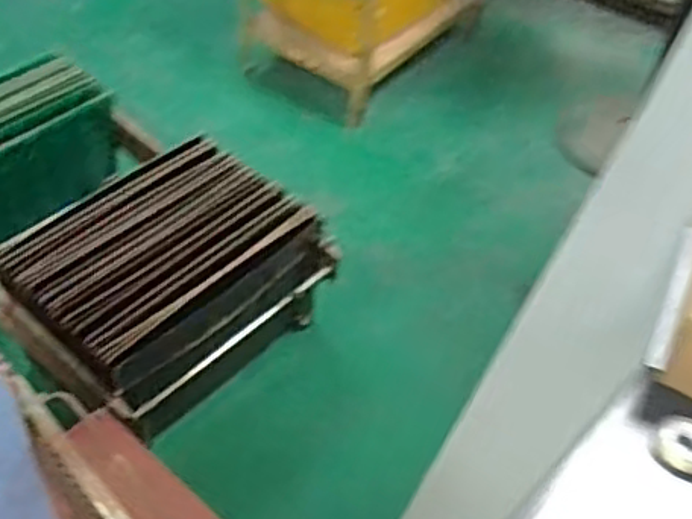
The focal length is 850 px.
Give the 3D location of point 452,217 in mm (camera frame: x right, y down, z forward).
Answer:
(265, -104, 2176)

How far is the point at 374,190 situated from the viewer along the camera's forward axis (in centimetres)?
227.2

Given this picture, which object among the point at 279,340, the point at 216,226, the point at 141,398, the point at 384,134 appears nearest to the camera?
the point at 141,398

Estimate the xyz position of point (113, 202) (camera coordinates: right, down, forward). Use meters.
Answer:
(-0.433, -0.106, 1.545)

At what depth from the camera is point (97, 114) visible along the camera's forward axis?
6.182ft

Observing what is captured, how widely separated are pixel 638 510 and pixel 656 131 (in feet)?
1.54

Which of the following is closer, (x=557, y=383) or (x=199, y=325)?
(x=557, y=383)

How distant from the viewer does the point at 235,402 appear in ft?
5.54

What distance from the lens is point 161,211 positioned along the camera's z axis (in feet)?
5.21

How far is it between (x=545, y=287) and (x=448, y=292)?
846 mm

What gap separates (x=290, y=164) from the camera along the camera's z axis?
228.0cm

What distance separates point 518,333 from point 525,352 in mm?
30

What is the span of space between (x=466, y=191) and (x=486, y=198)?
0.06 meters

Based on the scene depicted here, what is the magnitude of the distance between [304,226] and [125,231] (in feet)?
1.11

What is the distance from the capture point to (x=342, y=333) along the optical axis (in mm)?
1842

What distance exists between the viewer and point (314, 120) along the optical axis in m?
2.34

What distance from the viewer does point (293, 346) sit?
1.80m

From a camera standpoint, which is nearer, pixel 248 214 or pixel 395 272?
pixel 248 214

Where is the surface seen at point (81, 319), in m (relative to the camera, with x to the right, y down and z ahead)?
(-0.452, 0.102, 1.408)

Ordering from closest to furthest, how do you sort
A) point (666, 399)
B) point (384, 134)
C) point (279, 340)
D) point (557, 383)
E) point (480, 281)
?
point (666, 399) < point (557, 383) < point (279, 340) < point (480, 281) < point (384, 134)

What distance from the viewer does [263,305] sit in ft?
5.28

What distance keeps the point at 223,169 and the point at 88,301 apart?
421 mm

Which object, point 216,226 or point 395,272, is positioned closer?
point 216,226
